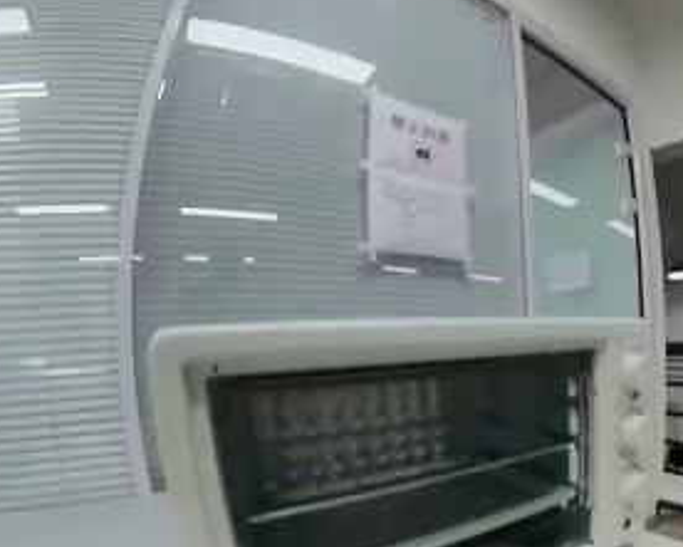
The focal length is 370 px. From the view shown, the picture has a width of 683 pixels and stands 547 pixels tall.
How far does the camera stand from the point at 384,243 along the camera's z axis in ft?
3.159

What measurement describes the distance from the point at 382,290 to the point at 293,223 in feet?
0.865

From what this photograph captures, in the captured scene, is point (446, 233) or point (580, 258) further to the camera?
point (580, 258)

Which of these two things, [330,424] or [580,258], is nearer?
[330,424]

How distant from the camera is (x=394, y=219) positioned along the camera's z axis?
98.2cm

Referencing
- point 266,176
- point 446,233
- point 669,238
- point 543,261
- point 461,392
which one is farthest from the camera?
point 669,238

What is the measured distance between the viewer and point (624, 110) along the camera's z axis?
1621 millimetres

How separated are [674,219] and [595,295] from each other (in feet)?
13.141

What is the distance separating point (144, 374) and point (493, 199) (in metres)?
1.037

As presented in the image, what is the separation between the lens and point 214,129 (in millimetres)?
878

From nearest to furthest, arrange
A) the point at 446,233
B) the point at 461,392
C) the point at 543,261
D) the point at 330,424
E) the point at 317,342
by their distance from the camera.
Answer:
1. the point at 317,342
2. the point at 330,424
3. the point at 461,392
4. the point at 446,233
5. the point at 543,261

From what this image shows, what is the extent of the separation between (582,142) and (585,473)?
5.467 ft

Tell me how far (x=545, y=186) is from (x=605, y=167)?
55.8cm

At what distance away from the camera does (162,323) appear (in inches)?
30.40

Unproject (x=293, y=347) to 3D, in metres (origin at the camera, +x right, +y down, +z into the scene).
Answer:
(-0.028, 0.041, 0.216)

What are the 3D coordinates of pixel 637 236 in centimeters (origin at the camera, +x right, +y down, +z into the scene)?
(143.9, -27.2, 150.5)

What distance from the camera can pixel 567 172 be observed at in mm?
1366

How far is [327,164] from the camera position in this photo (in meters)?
0.956

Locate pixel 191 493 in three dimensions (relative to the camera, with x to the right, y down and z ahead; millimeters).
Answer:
(-90, 113, 187)

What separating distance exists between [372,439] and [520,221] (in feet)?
3.185

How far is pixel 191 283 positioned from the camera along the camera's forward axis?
80.7 cm

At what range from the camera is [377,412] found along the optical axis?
45.6 cm

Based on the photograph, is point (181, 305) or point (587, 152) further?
point (587, 152)
